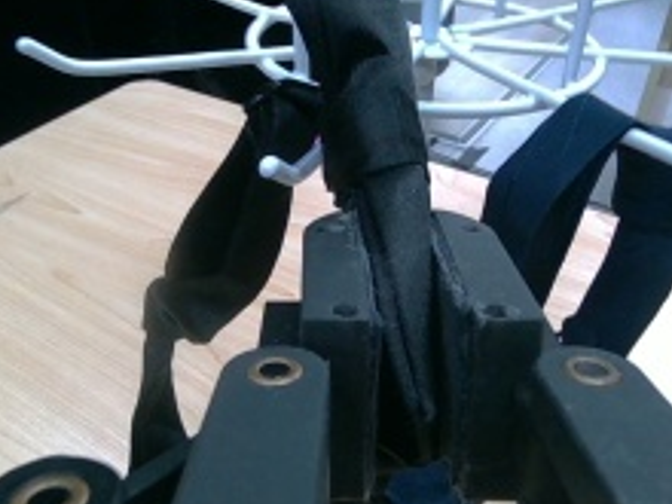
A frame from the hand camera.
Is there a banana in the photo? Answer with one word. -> No
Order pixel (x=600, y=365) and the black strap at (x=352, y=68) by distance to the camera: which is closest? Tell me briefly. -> Pixel (x=600, y=365) is closest.
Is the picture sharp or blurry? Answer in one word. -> Blurry
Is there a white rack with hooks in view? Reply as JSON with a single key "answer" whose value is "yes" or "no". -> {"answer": "yes"}
